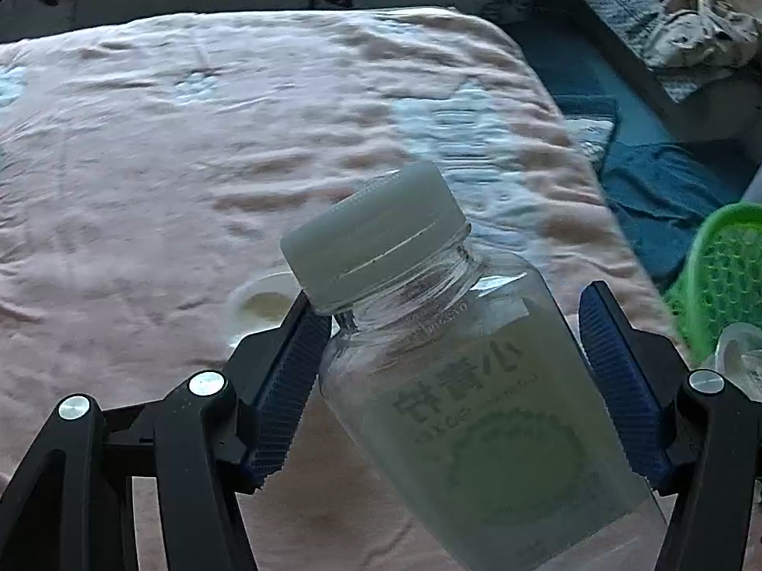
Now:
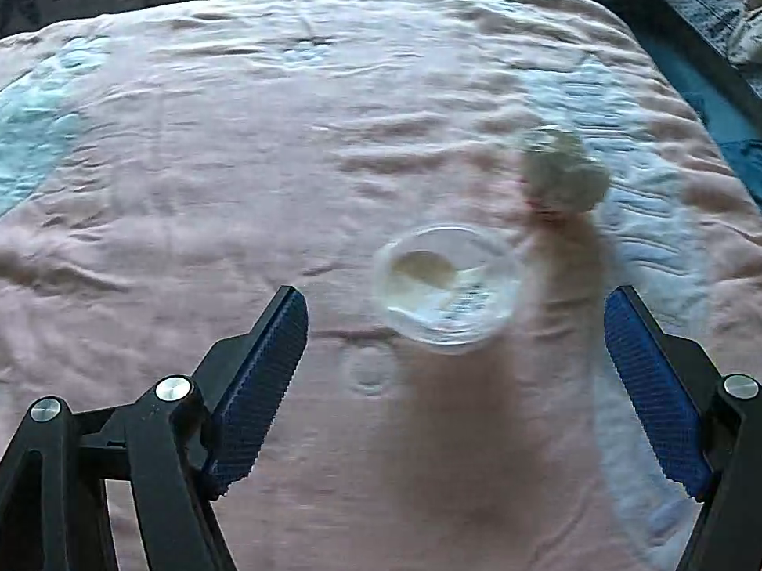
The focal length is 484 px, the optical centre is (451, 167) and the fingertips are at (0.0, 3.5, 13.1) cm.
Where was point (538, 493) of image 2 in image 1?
[367, 506]
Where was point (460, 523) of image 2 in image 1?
[304, 526]
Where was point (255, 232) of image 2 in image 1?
[141, 268]
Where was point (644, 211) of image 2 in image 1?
[496, 245]
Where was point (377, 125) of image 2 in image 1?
[250, 163]
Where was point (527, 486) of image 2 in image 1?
[358, 498]
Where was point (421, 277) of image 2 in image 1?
[267, 316]
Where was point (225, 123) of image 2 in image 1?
[121, 161]
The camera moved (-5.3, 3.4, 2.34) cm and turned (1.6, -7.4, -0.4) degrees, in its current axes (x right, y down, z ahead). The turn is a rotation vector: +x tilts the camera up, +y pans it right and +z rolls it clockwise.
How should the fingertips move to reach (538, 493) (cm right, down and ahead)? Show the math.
Match in image 1: (367, 506)
Lens distortion: too large to triangulate
Depth by eye ≈ 16.9 cm
Right of the camera ≈ 3.7 cm
Down from the camera ≈ 13.9 cm
From the fingertips = (right, down, depth) - fingertips = (3.7, 13.9, 16.9) - (0.0, 3.5, 13.1) = (3.7, 10.4, 3.8) cm
Is that point where the fingertips would close? no
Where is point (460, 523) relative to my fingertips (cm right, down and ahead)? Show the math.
Match in image 1: (304, 526)
Lens distortion: too large to triangulate
Depth by eye ≈ 15.7 cm
Right of the camera ≈ 0.4 cm
Down from the camera ≈ 14.5 cm
From the fingertips = (right, down, depth) - fingertips = (0.4, 14.5, 15.7) - (0.0, 3.5, 13.1) = (0.4, 11.0, 2.6) cm
Is that point where the fingertips would close? no
